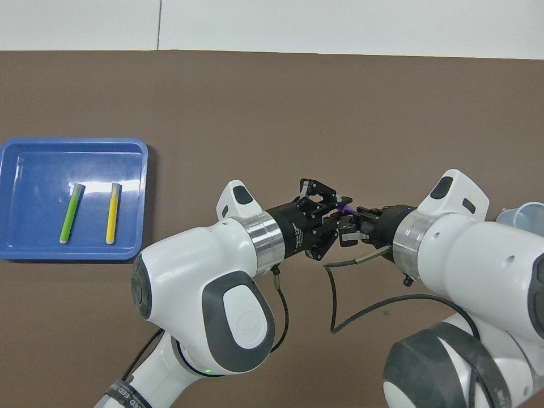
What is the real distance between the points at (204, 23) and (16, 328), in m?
0.800
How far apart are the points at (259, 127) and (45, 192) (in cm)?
50.3
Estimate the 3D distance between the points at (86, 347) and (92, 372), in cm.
5.3
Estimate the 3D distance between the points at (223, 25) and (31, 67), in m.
0.467
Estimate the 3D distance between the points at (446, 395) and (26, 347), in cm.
89.8
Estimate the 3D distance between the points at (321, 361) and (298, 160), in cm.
44.5
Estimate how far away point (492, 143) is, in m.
0.905
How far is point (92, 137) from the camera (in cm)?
88.5
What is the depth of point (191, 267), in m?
0.427
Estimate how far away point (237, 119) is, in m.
0.914
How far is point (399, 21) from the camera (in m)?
0.948
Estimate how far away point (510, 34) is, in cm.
94.4
